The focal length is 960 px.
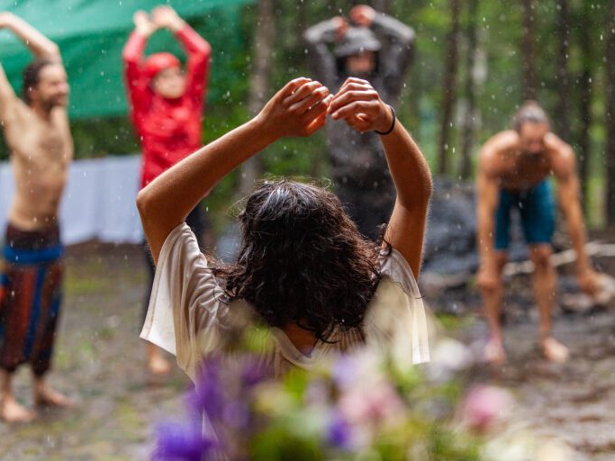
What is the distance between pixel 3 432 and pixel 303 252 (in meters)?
3.62

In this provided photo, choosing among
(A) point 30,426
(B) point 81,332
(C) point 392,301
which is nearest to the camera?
(C) point 392,301

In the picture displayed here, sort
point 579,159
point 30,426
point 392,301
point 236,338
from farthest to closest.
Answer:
point 579,159 > point 30,426 > point 392,301 > point 236,338

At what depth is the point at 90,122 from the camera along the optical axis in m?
15.6

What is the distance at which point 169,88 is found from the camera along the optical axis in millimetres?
5440

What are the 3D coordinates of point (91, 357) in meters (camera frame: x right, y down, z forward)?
(-1.54, 0.91, 6.85)

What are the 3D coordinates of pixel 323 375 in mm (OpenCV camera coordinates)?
(15, 136, 902)

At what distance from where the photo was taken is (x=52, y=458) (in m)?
4.33

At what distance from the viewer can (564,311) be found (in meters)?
7.78

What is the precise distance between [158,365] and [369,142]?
188 centimetres

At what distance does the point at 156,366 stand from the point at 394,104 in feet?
7.02

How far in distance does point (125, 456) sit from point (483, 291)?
9.12 feet

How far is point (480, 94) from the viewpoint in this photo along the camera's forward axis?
2138 cm

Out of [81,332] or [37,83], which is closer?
[37,83]

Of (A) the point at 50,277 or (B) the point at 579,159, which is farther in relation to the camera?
(B) the point at 579,159

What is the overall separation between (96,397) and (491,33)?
50.5 ft

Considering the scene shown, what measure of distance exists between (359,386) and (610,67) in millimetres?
14002

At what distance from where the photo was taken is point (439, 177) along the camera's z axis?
1046 centimetres

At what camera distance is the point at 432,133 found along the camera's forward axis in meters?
25.3

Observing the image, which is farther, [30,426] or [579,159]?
[579,159]

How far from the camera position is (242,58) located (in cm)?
1093

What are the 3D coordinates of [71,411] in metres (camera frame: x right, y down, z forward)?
(-1.26, 0.97, 5.15)

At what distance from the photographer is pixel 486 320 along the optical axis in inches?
297
